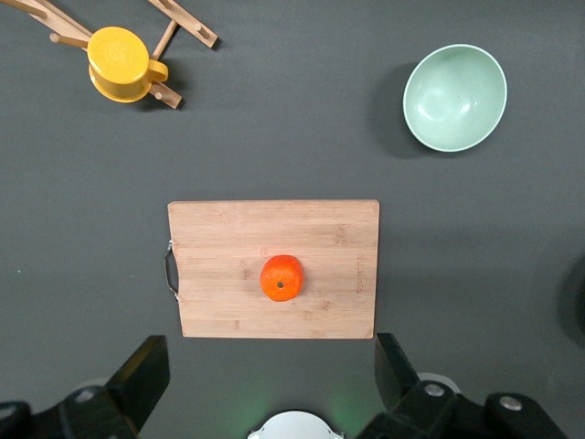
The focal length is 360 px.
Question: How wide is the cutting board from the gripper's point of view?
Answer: 32.6 centimetres.

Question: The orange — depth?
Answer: 52.2 centimetres.

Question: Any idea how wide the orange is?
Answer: 6.4 centimetres.

